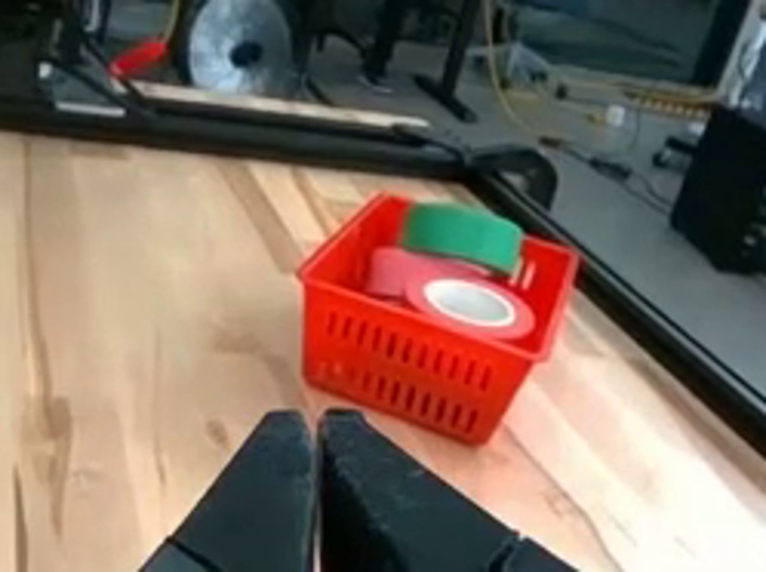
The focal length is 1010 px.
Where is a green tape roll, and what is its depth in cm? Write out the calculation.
Position in the image: (466, 235)
Opposite edges: (408, 221), (519, 249)
Span in pixels = sqrt((519 - 408)**2 + (249 - 221)**2) = 114 px
Physical span ~ 5.9 cm
Distance from the camera = focal length * physical span / span in pixels = 1010 * 5.9 / 114 = 52.3 cm
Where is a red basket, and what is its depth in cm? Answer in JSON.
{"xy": [438, 376], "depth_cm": 45.2}
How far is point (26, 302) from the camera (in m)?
0.503
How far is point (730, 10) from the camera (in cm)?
391.2
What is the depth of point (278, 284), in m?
0.584
